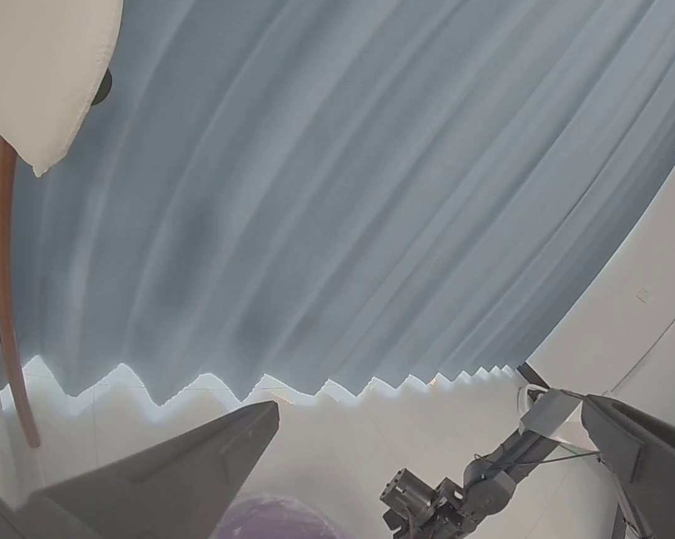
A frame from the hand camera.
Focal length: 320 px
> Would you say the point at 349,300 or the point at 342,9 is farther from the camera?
I'd go with the point at 349,300.
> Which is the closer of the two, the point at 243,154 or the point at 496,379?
The point at 243,154 is nearer.
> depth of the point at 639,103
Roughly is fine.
Roughly 708 mm.
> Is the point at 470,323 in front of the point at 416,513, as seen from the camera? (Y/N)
N
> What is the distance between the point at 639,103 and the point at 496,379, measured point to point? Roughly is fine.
About 1613 mm, straight-line.
